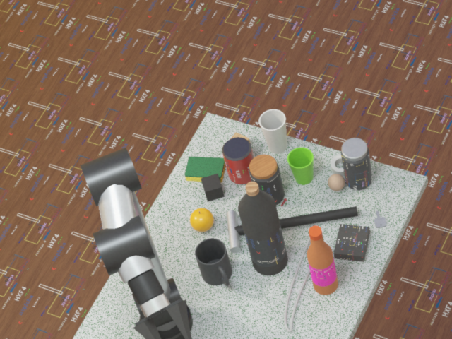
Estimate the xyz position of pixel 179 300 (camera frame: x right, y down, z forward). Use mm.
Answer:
(-95, 269, 2997)

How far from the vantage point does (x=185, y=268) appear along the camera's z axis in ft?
11.781

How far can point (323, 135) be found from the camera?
4.953 m

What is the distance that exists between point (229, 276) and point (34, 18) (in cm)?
223.6

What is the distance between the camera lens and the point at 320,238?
10.900 ft

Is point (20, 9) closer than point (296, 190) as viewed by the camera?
No

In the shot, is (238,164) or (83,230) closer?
(238,164)

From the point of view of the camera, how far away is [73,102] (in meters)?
5.218

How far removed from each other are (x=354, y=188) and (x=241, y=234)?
1.005 ft

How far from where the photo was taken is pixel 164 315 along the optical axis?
3.388 meters

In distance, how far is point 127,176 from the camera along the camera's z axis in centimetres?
304.6

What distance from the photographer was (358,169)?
140.49 inches

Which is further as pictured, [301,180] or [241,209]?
[301,180]

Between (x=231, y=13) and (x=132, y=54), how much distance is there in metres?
0.393

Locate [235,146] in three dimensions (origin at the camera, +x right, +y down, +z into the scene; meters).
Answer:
(0.024, -0.057, 3.650)

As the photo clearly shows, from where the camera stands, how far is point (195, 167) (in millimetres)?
3739

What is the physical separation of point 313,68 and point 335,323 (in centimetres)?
184.5

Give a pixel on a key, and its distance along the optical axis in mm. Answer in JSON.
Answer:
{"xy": [380, 221], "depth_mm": 3578}
